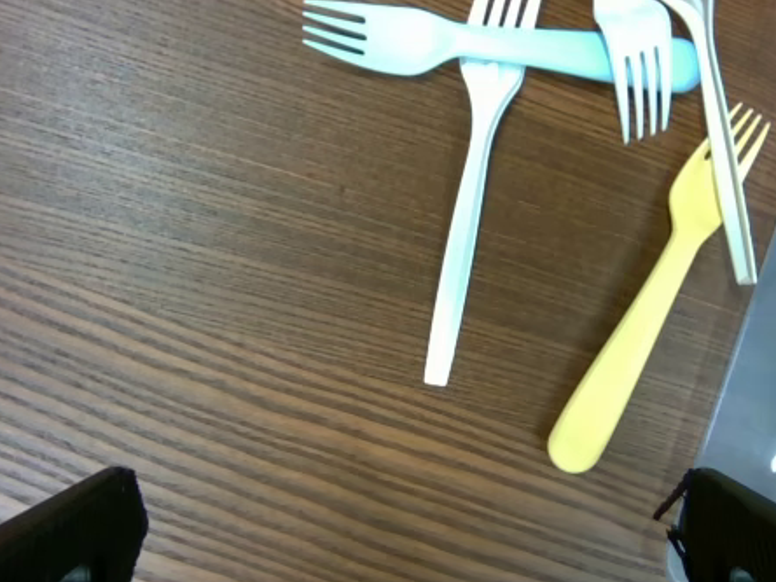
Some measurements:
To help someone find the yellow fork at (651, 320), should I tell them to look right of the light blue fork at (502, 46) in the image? yes
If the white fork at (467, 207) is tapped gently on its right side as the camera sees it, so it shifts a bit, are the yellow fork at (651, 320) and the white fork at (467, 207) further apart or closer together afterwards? further apart
